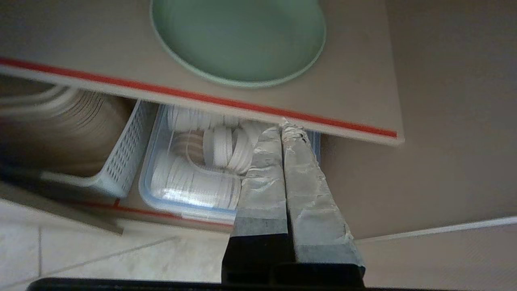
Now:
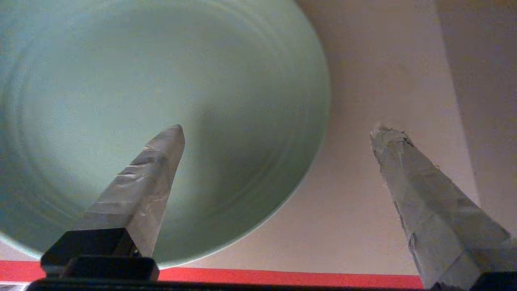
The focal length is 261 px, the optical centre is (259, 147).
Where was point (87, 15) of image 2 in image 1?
out of view
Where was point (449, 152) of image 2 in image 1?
[386, 77]
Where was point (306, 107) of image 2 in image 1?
[313, 43]
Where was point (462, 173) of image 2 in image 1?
[391, 87]
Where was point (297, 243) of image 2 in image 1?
[305, 103]
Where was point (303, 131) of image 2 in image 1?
[310, 53]
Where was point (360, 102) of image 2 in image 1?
[340, 49]
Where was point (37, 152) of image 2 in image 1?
[180, 44]
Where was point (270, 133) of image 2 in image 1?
[293, 55]
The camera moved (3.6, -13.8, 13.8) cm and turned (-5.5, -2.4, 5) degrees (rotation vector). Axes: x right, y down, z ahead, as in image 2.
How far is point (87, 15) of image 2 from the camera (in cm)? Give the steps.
In image 1: out of view, so can't triangulate
Depth by eye ≈ 17.3 cm
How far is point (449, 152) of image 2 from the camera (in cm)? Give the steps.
In image 1: (386, 77)
Lens distortion: small
Without the rotation = (386, 77) rotated by (5.5, 2.4, -5) degrees = (396, 35)
Parallax in y = 35 - 152 = -117 px
Pixels from centre = 35 - 147 = -112 px
Depth = (focal length * move down - pixels from centre * move ahead) / parallax = (261 * (-13.8) - (-112) * 13.8) / (-117) = (-3601.8 - (-1545.6)) / (-117) = -2056.2 / (-117) = 17.6 cm
